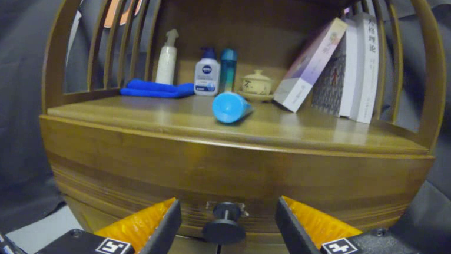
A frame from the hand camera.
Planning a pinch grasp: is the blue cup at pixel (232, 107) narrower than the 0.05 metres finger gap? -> Yes
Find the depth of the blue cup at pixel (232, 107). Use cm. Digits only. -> 16.6
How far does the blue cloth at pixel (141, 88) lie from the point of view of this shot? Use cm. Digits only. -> 33.9
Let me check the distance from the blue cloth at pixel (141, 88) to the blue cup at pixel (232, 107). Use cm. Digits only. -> 25.9
